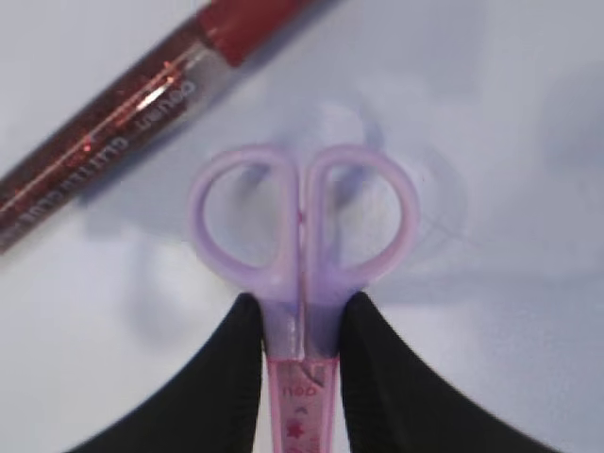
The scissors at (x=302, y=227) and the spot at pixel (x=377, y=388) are 2.1 in apart.
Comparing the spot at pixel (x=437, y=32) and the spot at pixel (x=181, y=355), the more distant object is the spot at pixel (x=181, y=355).
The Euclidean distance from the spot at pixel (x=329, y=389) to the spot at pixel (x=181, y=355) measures 1.9 in.
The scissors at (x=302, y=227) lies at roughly 4.8 in from the camera.
